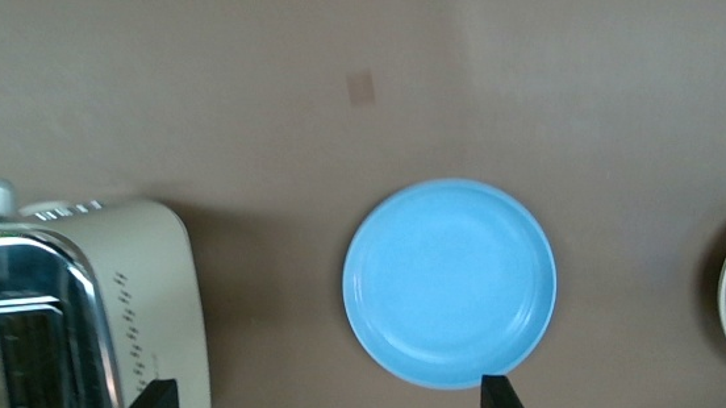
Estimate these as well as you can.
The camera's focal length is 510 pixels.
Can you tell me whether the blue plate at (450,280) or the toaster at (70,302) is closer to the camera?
toaster
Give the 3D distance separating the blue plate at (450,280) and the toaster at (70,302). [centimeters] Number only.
31.7
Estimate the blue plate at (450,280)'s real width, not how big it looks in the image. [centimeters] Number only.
19.8
